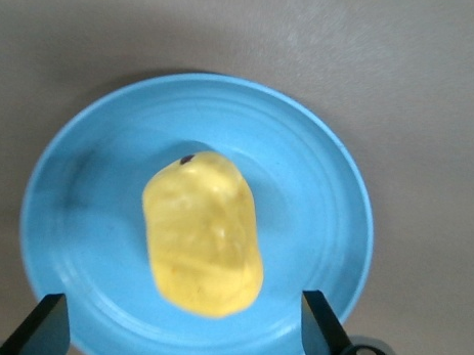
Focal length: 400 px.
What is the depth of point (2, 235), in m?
0.243
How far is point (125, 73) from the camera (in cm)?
21.7
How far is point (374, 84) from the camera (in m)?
0.218
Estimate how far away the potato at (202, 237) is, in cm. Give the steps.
True span ~ 8.4 cm
Edges: (191, 157), (213, 317)
Span in the image = sqrt((213 - 191)**2 + (317 - 157)**2) = 162 px
Depth = focal length * true span / span in the image = 400 * 8.4 / 162 = 20.7 cm
